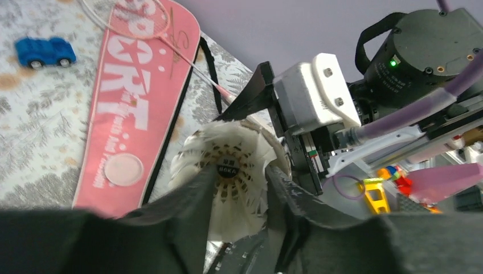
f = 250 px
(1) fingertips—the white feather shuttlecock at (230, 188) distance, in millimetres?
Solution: 12
